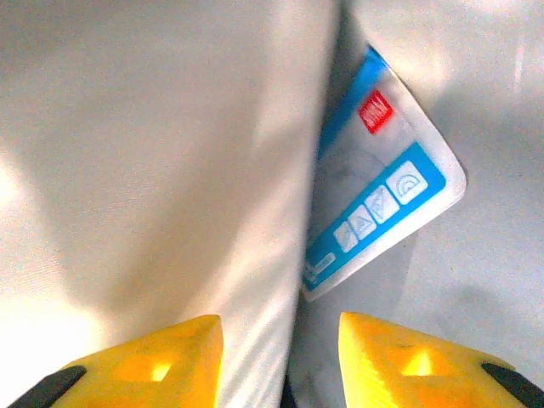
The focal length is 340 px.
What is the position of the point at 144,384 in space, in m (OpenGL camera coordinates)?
(-0.022, -0.031, -0.058)

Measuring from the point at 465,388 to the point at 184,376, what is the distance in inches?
1.94

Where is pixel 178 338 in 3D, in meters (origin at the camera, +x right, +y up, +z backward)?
(-0.021, -0.030, -0.075)

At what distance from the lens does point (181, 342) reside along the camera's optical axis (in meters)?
0.073

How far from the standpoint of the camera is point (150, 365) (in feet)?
0.237

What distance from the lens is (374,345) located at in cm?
7.0

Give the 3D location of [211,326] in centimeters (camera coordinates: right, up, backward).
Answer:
(-1.5, -2.9, -8.1)

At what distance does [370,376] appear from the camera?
64 millimetres

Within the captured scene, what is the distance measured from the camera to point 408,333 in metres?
0.074

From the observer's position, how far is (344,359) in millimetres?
87

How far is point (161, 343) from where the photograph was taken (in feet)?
0.239

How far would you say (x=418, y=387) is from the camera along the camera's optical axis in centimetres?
5.7

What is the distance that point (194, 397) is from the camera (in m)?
0.066
